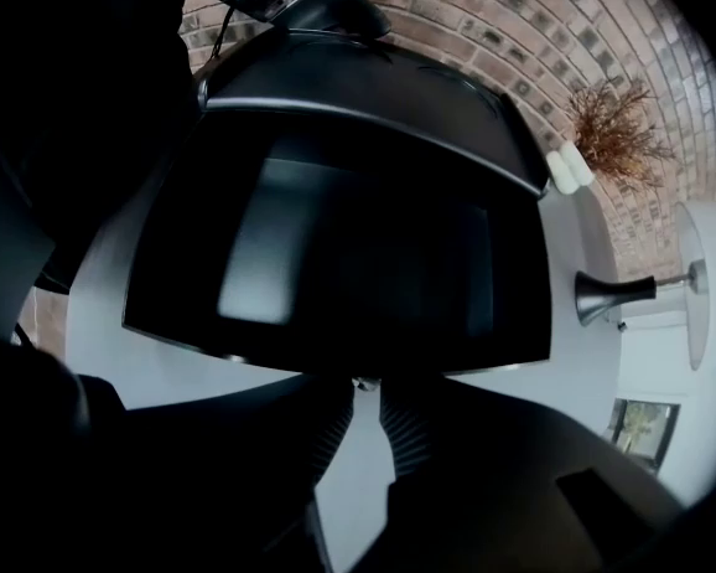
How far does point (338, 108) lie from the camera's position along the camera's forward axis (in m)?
0.079

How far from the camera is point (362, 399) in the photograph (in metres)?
0.130

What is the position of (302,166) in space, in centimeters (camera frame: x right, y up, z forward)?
(-4.7, 10.1, 13.7)

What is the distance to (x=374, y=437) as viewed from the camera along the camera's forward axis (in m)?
0.128

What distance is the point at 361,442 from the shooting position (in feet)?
0.415

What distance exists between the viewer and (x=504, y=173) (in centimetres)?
9.8

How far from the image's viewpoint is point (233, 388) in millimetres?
115

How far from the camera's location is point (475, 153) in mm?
93

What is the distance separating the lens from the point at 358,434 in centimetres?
12.6

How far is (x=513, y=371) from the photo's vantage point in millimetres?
157
